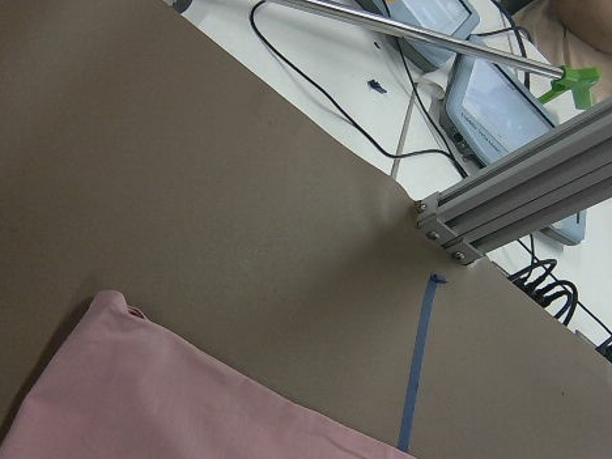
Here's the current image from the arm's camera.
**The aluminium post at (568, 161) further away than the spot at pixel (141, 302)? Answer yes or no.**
Yes.

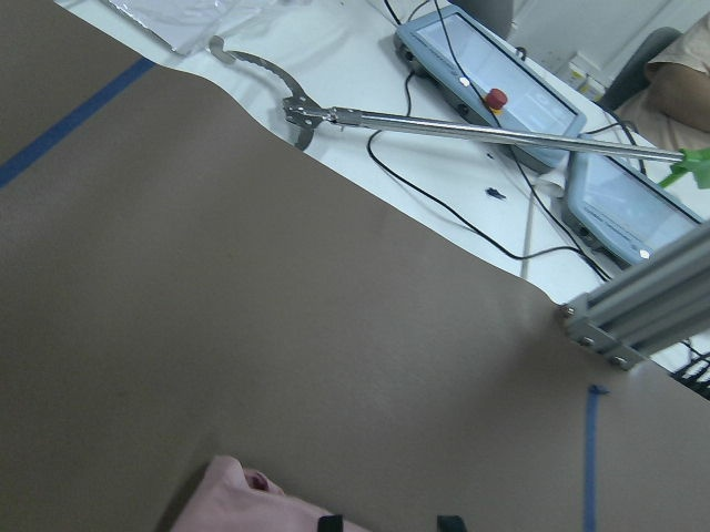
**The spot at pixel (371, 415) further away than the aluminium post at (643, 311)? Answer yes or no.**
No.

